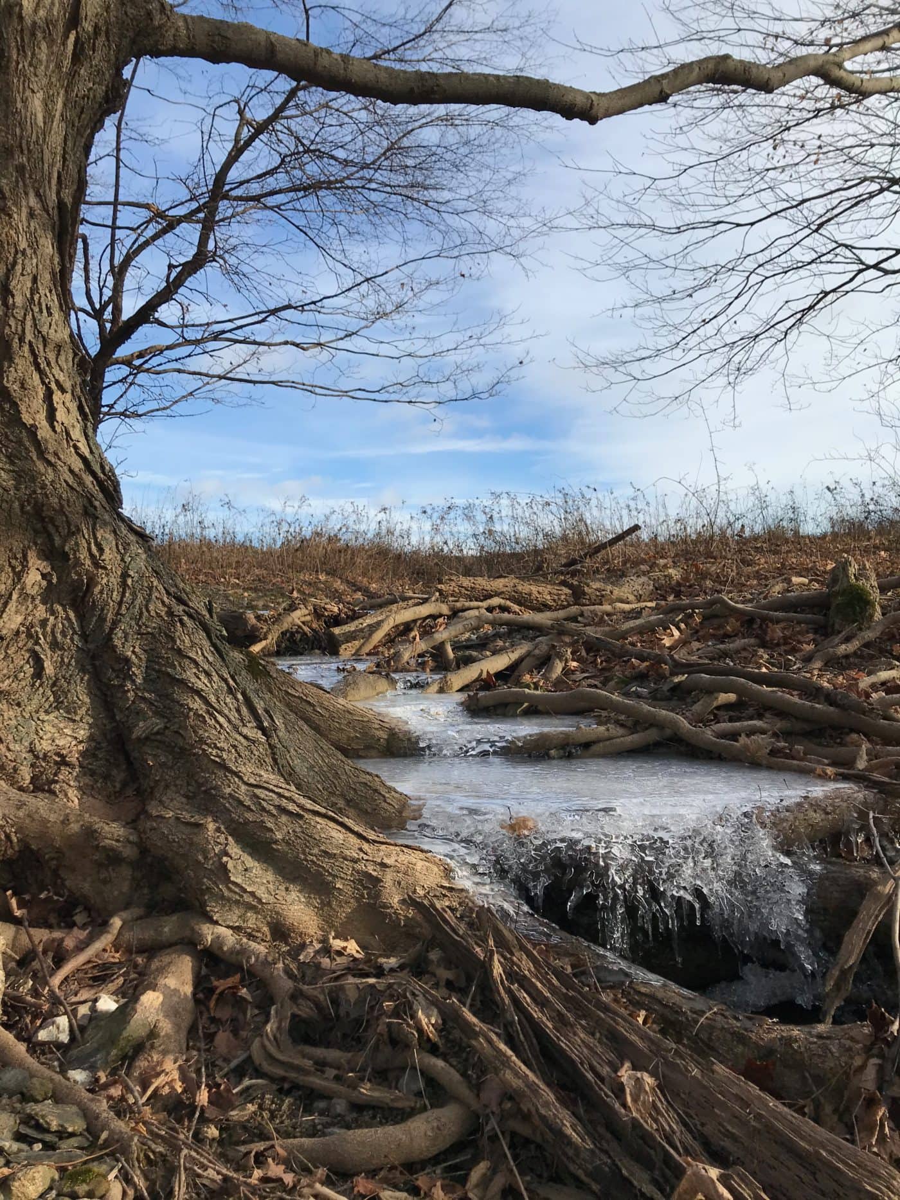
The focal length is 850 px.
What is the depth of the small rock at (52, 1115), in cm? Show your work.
Endpoints: (26, 1113), (86, 1121)
Real span ≈ 17.4 cm
Apparent span = √((86 - 26)² + (1121 - 1113)²) = 61 px
Distance = focal length · real span / apparent span = 850 · 17.4 / 61 = 242.5 cm
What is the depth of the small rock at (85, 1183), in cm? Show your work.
Endpoints: (61, 1183), (109, 1183)
Real span ≈ 12.8 cm
Apparent span = 109 - 61 = 48 px
Distance = focal length · real span / apparent span = 850 · 12.8 / 48 = 226.7 cm
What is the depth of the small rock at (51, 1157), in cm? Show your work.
Endpoints: (8, 1156), (83, 1158)
Real span ≈ 20.7 cm
Apparent span = √((83 - 8)² + (1158 - 1156)²) = 75 px
Distance = focal length · real span / apparent span = 850 · 20.7 / 75 = 234.6 cm
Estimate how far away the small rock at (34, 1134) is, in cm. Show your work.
Endpoints: (15, 1131), (57, 1140)
Real span ≈ 12.2 cm
Apparent span = √((57 - 15)² + (1140 - 1131)²) = 43 px
Distance = focal length · real span / apparent span = 850 · 12.2 / 43 = 241.2 cm
